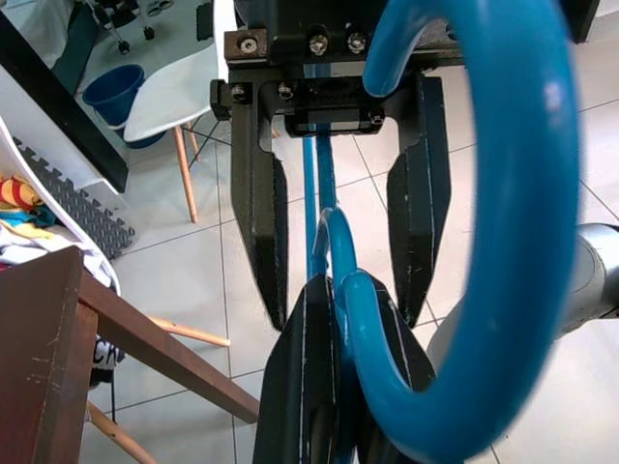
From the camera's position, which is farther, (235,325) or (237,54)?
(235,325)

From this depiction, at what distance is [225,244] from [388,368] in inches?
49.51

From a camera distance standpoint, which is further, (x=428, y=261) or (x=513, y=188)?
(x=428, y=261)

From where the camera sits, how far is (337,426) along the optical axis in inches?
2.51

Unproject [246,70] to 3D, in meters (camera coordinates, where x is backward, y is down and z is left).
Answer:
(-0.125, -0.050, 0.020)

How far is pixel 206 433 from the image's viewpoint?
3.014ft

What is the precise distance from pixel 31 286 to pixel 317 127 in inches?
16.19

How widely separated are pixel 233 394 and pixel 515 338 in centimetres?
79.0

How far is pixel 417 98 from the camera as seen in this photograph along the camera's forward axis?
4.93 inches

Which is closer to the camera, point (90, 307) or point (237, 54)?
point (237, 54)

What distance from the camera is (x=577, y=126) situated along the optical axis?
4.5cm

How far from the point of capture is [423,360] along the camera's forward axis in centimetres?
7.2

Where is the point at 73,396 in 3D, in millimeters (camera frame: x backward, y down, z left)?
(-380, 164, 229)

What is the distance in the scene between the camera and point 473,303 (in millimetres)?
46

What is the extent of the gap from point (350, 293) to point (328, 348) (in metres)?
0.011

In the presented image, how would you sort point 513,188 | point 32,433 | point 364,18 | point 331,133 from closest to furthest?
point 513,188, point 364,18, point 331,133, point 32,433

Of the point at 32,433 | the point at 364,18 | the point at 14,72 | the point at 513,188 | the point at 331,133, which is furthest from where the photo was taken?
the point at 14,72

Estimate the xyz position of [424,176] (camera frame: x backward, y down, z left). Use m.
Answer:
(-0.117, -0.015, -0.034)

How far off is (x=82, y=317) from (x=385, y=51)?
467mm

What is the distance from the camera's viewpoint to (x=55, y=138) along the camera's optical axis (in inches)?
46.74

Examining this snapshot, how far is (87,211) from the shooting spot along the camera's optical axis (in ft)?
3.854

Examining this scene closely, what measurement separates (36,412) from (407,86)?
1.288ft

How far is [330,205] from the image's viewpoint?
112 millimetres
